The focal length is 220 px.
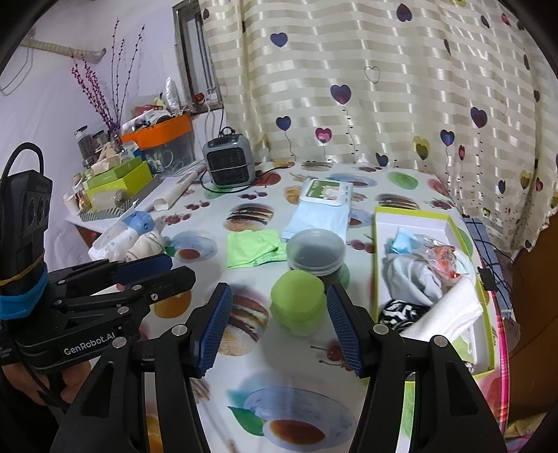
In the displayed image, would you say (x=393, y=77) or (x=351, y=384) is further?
(x=393, y=77)

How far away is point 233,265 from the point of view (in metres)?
0.317

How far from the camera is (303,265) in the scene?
0.748ft

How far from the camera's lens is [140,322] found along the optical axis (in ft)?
0.310

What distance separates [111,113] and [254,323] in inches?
43.06

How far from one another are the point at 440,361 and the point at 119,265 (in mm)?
215

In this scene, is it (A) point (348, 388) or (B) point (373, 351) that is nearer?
(B) point (373, 351)

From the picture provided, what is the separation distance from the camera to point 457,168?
45.6 centimetres

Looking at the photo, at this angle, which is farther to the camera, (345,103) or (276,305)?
(345,103)

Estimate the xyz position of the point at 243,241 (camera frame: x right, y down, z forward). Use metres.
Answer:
(-0.056, 0.012, 0.356)

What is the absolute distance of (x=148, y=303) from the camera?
0.112m

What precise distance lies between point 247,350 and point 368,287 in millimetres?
168

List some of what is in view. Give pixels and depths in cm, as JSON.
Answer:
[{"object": "white towel", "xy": [449, 310], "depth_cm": 14.2}, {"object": "folded green cloth", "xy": [254, 248], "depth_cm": 33.5}, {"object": "lime box", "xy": [377, 266], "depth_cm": 24.3}, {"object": "green tub", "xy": [298, 301], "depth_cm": 19.1}, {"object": "grey-white cloth", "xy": [411, 275], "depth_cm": 19.1}, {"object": "rolled beige sock", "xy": [145, 245], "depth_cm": 32.8}]

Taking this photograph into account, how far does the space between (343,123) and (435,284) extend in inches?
21.86

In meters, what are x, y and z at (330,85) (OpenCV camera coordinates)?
(0.153, -0.433, 0.503)

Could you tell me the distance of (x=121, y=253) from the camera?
1.020ft

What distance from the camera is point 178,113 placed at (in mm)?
656

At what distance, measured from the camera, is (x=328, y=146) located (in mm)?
600
